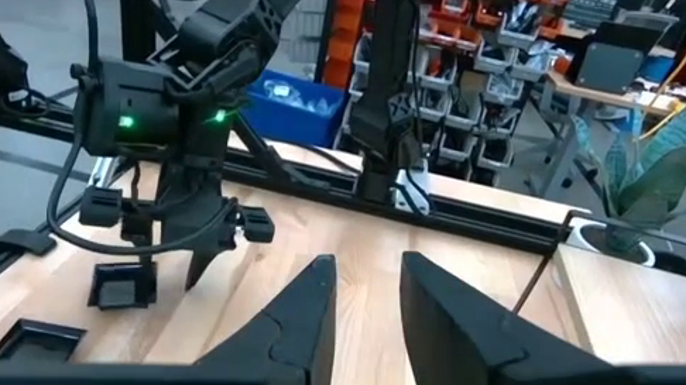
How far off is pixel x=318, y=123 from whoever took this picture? 8 ft.
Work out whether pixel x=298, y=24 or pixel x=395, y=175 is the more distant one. Pixel x=298, y=24.
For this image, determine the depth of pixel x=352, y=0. 8 ft.
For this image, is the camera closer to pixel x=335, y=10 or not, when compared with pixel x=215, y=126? Nope.
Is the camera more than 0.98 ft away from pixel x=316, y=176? Yep.
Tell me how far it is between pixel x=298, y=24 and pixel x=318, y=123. 3 ft.
